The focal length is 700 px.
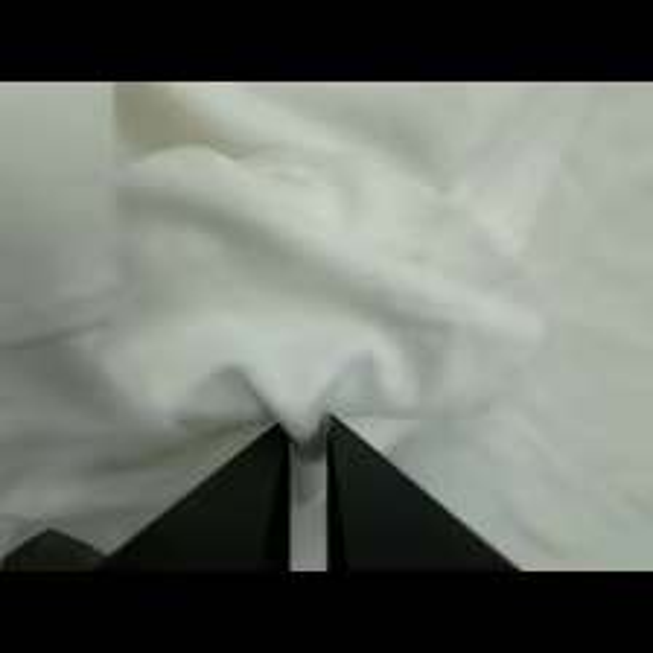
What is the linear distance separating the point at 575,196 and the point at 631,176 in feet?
0.05

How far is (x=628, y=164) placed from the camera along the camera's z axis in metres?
0.18

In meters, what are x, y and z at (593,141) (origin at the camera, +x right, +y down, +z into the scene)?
(0.073, -0.050, 0.176)

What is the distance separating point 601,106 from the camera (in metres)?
0.17

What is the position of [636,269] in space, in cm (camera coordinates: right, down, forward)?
(9.4, -1.9, 19.7)

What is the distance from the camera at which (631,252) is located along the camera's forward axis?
0.19 metres

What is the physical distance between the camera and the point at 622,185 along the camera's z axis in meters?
0.18

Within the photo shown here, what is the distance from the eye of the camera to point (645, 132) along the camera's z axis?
0.18m

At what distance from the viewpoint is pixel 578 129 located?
17.5cm

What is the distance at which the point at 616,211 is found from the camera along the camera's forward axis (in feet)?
0.61

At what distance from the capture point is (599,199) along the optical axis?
18.5 cm

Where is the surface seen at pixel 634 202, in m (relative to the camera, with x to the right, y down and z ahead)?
(0.088, -0.036, 0.186)

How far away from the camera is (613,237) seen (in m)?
0.19
